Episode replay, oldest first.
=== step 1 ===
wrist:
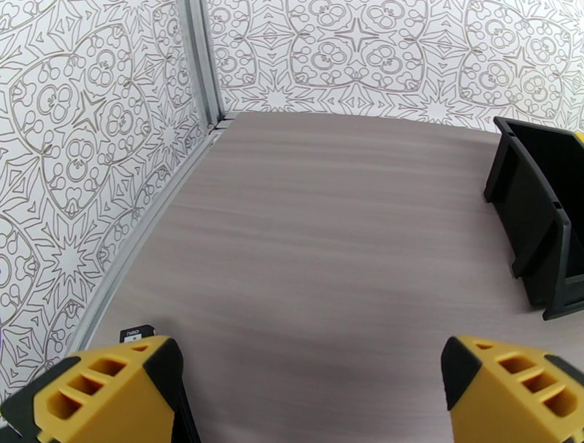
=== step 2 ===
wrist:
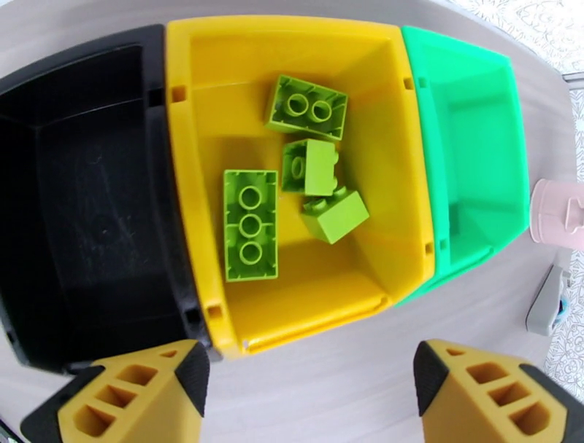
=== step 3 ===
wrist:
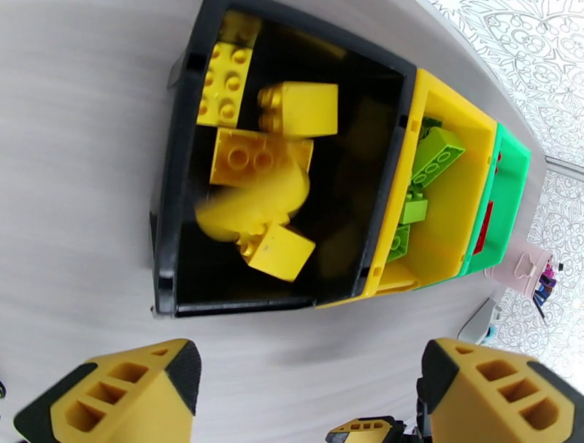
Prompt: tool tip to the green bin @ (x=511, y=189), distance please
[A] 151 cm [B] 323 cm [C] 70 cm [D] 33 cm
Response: [D] 33 cm

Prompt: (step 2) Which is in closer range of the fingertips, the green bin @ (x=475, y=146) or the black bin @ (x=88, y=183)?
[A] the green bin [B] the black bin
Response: [B] the black bin

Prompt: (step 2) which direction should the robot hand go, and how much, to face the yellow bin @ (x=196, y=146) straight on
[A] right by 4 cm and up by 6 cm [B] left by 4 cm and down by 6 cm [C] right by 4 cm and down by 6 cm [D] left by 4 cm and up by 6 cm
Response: [D] left by 4 cm and up by 6 cm

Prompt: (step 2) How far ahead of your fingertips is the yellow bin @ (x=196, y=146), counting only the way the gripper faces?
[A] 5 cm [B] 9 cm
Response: [A] 5 cm

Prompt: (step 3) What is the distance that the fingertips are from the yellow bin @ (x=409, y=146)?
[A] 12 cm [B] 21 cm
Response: [A] 12 cm

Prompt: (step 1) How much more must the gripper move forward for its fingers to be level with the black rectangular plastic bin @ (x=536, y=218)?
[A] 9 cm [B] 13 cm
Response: [A] 9 cm

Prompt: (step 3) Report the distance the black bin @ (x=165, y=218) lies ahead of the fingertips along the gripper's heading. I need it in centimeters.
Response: 4 cm

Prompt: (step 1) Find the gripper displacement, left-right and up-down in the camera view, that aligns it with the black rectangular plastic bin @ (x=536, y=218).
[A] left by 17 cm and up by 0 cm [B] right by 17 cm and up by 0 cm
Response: [B] right by 17 cm and up by 0 cm

